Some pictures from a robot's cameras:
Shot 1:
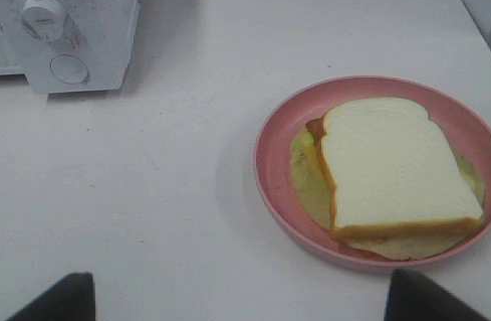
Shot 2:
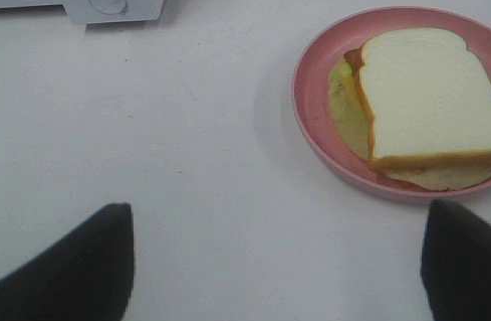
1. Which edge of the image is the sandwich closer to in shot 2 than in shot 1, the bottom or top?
top
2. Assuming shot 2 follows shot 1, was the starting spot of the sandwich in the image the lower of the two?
yes
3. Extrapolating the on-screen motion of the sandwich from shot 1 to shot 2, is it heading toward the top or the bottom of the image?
the top
